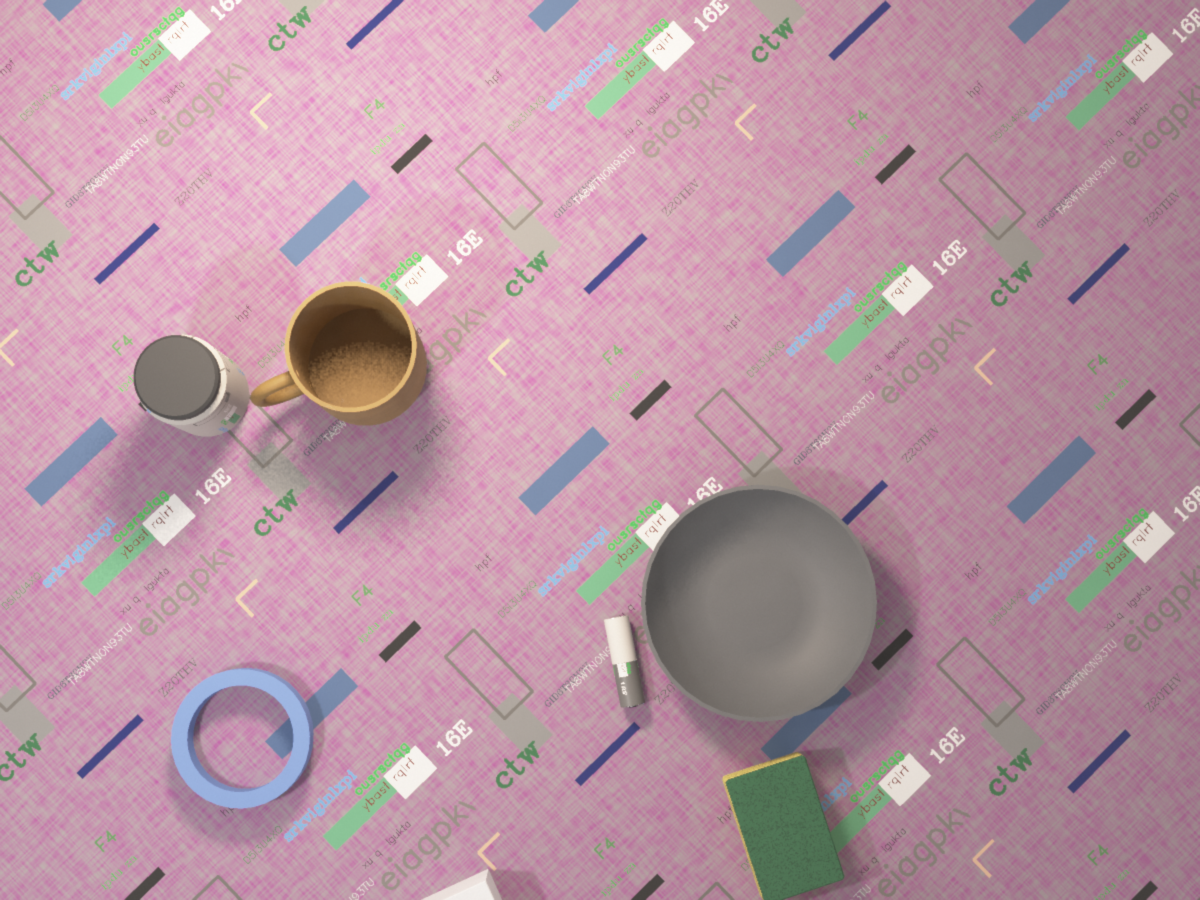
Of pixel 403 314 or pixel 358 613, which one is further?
pixel 358 613

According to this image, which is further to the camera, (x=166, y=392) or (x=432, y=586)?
(x=432, y=586)

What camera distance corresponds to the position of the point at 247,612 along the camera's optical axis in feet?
4.76

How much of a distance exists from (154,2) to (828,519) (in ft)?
2.07

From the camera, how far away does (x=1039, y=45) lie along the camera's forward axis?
4.901 ft

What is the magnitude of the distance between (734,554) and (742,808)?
0.604 ft

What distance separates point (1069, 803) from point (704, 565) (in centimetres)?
32.0

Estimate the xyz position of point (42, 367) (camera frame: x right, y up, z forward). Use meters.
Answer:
(-0.410, 0.061, 1.459)

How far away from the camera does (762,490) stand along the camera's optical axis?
142.8cm

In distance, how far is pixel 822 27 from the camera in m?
1.49

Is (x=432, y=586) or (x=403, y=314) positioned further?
(x=432, y=586)

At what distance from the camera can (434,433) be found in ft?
4.80

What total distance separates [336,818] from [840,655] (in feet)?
1.26

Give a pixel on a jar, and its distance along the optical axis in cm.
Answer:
(191, 385), 133.1 cm

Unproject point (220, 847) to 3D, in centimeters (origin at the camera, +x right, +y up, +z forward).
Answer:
(-27.5, -28.8, 143.7)

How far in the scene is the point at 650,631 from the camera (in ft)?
4.66

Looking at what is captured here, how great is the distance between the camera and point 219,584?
1.45 m

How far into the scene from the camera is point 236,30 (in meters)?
1.48
